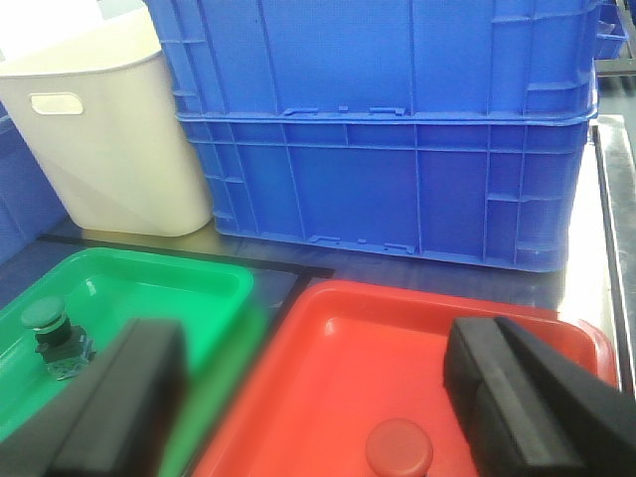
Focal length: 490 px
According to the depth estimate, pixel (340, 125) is 48.4 centimetres from the camera.
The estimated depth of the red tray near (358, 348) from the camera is 44.7 centimetres.
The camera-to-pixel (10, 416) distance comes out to 44.8 centimetres.
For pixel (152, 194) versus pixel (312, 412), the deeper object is pixel (152, 194).
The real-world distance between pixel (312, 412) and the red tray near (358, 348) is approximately 7.5 centimetres.
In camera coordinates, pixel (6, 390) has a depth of 47.7 centimetres.
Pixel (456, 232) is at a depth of 50.6 centimetres.
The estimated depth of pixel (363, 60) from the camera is 44.2 centimetres.
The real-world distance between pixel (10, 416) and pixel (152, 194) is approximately 27.8 centimetres.
